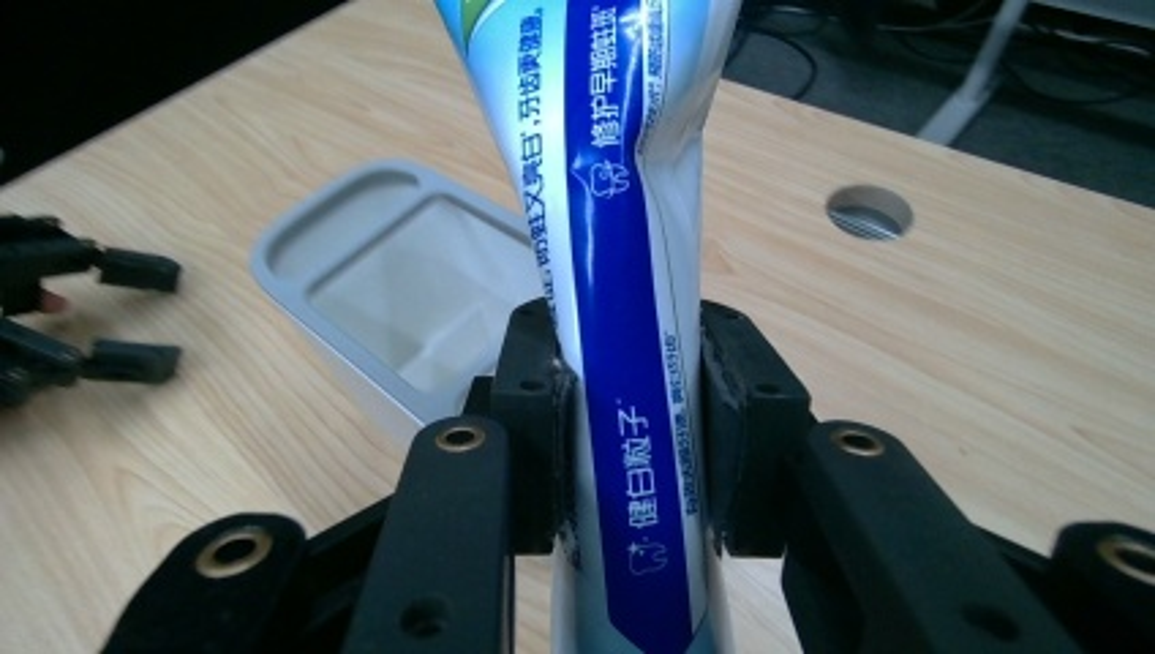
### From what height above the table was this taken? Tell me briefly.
The lens's height over the table is 25.8 centimeters.

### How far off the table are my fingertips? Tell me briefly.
To bring its tips level with the table, the hand must descend 16.3 centimeters.

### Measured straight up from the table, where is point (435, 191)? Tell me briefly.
Relative to the table, the height of point (435, 191) is 11.0 centimeters.

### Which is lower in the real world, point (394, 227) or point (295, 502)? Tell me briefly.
Of point (394, 227) and point (295, 502), point (295, 502) is lower.

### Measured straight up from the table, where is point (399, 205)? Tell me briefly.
Relative to the table, the height of point (399, 205) is 10.9 centimeters.

